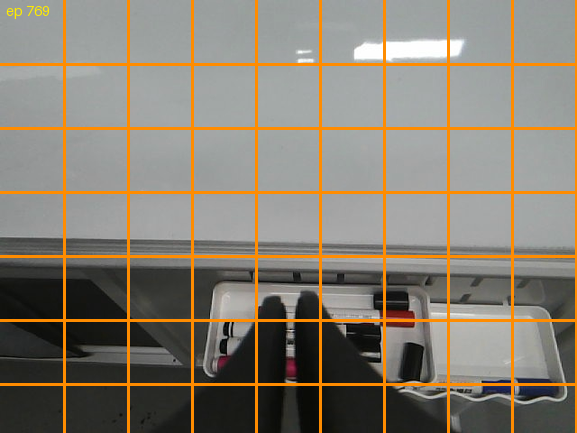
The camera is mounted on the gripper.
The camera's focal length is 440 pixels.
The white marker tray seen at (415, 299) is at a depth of 41 centimetres.
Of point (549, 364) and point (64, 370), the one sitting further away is point (64, 370).
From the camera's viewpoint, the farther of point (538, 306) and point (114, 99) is point (538, 306).
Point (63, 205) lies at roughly 28 centimetres from the camera.
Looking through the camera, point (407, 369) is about 38 centimetres away.
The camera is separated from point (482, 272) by 27 centimetres.
